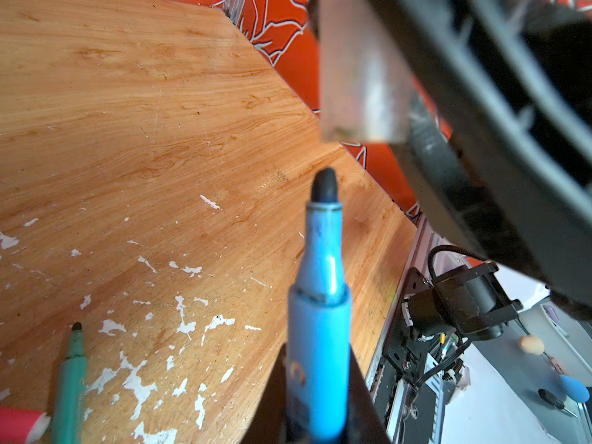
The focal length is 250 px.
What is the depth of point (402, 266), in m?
0.487
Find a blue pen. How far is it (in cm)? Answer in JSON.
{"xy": [330, 372], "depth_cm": 5.6}
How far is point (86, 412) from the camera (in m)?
0.183
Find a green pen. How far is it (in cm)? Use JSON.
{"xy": [68, 427], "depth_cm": 16.8}
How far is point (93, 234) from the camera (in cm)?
24.1
